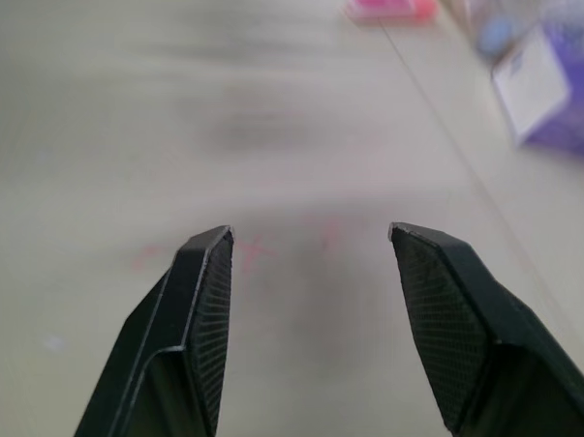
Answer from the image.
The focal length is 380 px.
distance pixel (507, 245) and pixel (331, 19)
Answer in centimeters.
~25.3 cm
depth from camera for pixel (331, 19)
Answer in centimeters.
~36.2 cm
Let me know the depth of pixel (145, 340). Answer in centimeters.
~5.9 cm
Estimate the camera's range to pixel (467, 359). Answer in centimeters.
~6.4 cm
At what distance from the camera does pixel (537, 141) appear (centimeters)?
~32.6 cm
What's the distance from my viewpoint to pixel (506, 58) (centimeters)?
~36.6 cm
